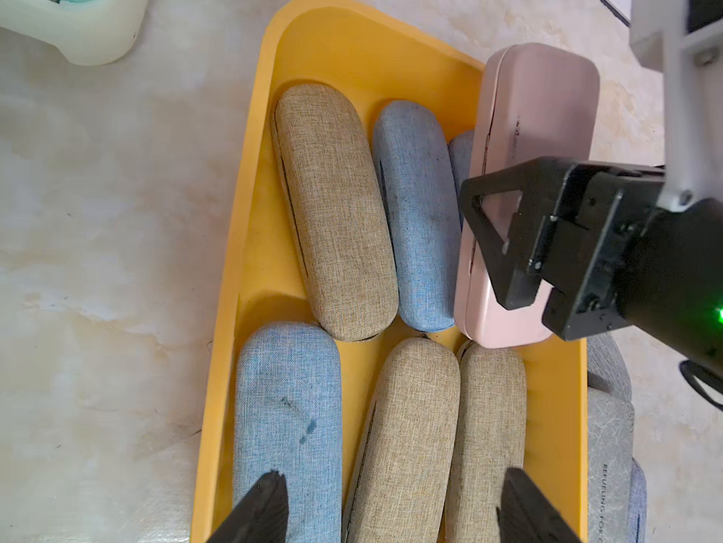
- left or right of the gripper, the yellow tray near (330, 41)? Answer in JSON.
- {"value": "left"}
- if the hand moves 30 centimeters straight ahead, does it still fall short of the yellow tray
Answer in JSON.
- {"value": false}
